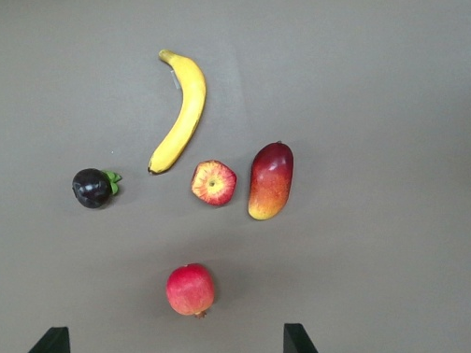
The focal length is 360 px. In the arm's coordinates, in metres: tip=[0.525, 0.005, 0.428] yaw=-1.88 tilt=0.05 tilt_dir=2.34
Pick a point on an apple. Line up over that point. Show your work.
Apple: at (214, 178)
Going straight down, the gripper lands at: (202, 199)
Gap right in the image ≈ 0.020 m
Gap up in the image ≈ 0.038 m
Image right, in the arm's axes = (cos(yaw), sin(yaw)) = (cos(-1.88), sin(-1.88)) = (-0.304, -0.953)
Image up, in the arm's axes = (-sin(yaw), cos(yaw)) = (0.953, -0.304)
Move = gap right × image right + gap up × image up = 0.020 × (-0.304, -0.953) + 0.038 × (0.953, -0.304) = (0.030, -0.031) m
Target = tip + move = (0.525, 0.005) + (0.030, -0.031) = (0.555, -0.026) m
Distance to move = √(0.030² + (-0.031)²) = 0.043 m
Lined up before the move (within 0.02 m)? 0.043 ≥ 0.02, so no
